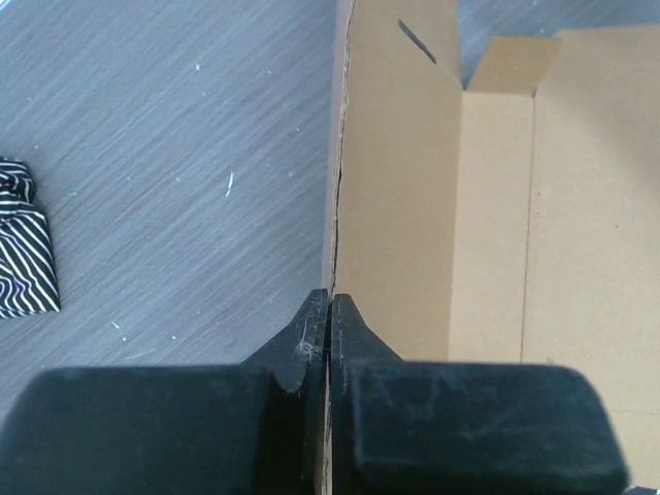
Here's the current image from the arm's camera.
distance camera the point at (21, 140)
1. 85.9 centimetres
2. 43.7 centimetres
=> 2. 43.7 centimetres
How much distance separates the camera from the point at (500, 358)?
1. 32.9 centimetres
2. 19.9 centimetres
=> 1. 32.9 centimetres
Compute the depth of the point at (489, 54) in camera coordinates.
1. 30.2 centimetres
2. 59.5 centimetres
=> 1. 30.2 centimetres
Which one is more distant from the lens: the point at (597, 100) or the point at (352, 341)?
1. the point at (597, 100)
2. the point at (352, 341)
=> 1. the point at (597, 100)
